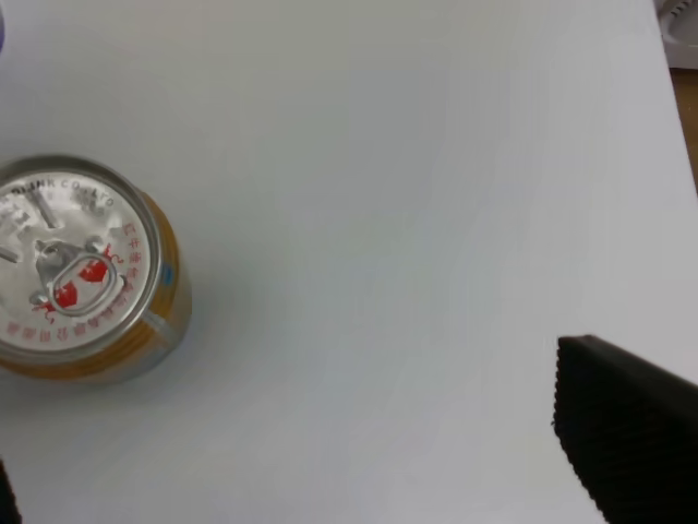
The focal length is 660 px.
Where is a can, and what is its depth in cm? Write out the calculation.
Location: (95, 292)
Opposite edges: (95, 164), (95, 381)
Size in pixels = 381 - 164 = 217 px
Actual size: about 6.3 cm
Distance = focal length * actual size / size in pixels = 660 * 6.3 / 217 = 19.2 cm
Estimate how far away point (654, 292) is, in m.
0.31
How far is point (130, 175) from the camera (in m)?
0.28
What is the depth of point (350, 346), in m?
0.27
